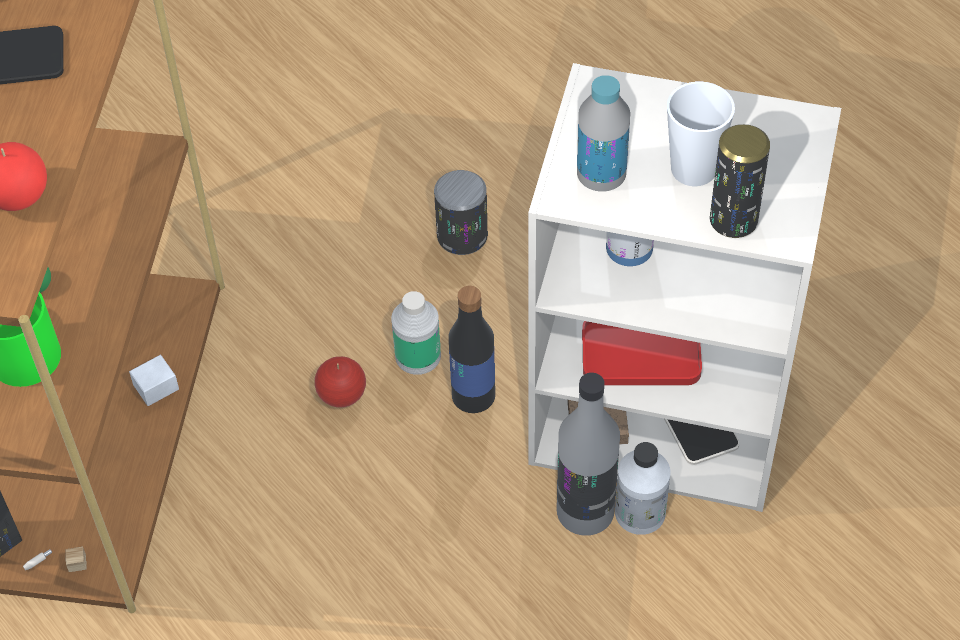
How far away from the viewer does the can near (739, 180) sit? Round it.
2.0 m or so.
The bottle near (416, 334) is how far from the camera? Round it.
The depth is 2.5 m.
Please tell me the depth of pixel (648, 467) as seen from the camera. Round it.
2.4 m or so.
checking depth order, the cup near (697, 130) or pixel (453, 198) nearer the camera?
It's the cup near (697, 130).
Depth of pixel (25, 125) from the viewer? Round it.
Looks like 2.0 m.
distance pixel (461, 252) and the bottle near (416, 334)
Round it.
Looks like 0.2 m.
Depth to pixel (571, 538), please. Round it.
I'd estimate 2.5 m.
